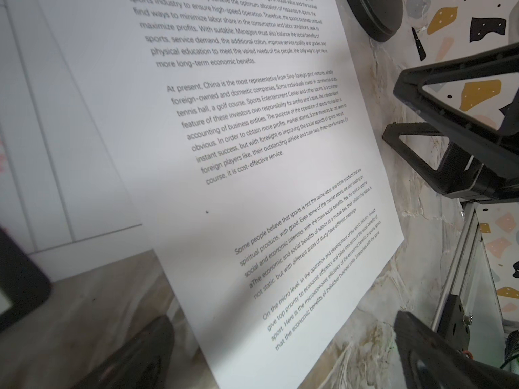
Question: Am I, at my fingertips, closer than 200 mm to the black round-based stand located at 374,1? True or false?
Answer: False

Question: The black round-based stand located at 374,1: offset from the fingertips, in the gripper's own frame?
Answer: 93 mm right / 150 mm up / 216 mm forward

